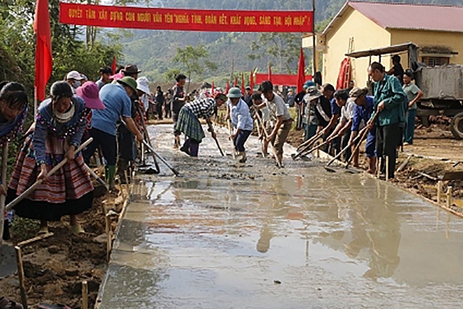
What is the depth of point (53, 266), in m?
4.312
